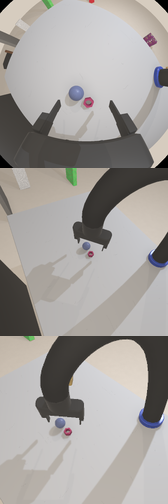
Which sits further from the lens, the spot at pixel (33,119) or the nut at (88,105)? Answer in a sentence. That's the spot at pixel (33,119).
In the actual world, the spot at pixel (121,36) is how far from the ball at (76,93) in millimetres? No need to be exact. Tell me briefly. About 231 mm apart.
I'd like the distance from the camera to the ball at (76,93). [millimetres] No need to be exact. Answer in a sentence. That's 154 mm.
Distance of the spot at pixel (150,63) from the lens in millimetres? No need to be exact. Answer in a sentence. That's 165 mm.
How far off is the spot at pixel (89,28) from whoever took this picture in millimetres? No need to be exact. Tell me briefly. About 173 mm.
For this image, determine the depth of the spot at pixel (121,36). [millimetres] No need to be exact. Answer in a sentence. I'd say 167 mm.
